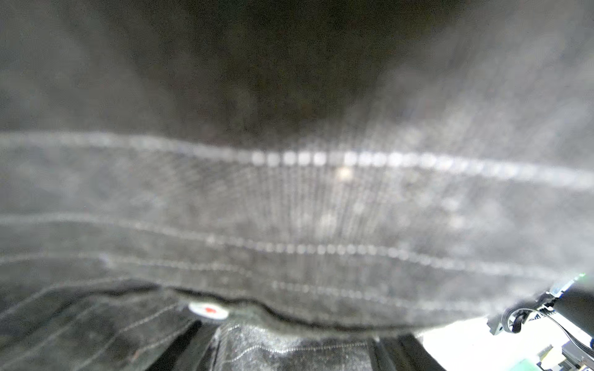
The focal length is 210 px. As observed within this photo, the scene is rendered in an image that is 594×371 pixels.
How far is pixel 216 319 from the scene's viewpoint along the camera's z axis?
0.079 metres

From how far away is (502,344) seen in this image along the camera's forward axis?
1.064ft

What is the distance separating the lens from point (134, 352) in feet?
0.278

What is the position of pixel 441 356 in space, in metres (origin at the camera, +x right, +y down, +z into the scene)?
(0.174, 0.193, 0.249)

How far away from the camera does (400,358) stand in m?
0.061

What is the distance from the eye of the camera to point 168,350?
0.062 metres

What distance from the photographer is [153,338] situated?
3.32 inches

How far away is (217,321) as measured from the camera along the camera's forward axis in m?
0.080

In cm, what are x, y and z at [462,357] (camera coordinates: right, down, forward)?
(22.7, 22.0, 28.3)

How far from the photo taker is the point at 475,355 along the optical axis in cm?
30.2

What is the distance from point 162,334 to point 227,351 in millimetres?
48

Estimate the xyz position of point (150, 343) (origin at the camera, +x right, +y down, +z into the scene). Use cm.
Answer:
(-5.9, 6.0, 8.5)

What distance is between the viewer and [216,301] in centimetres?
7.5
